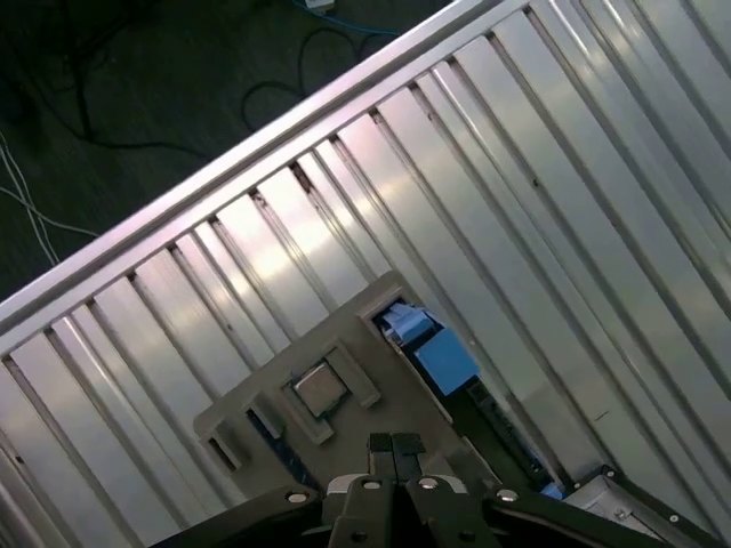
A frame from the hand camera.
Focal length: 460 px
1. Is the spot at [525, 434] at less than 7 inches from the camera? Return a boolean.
False
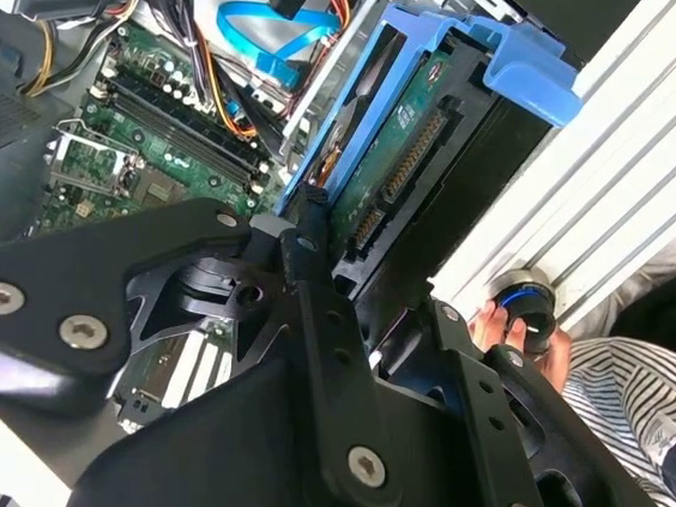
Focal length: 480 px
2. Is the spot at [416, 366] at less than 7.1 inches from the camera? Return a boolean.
True
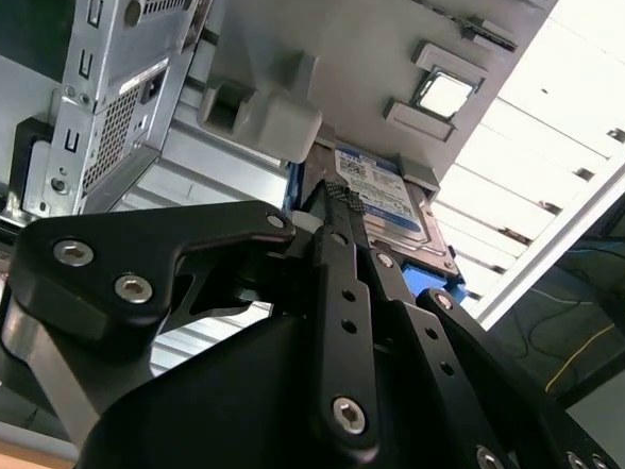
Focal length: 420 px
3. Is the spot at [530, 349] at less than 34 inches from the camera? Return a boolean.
False
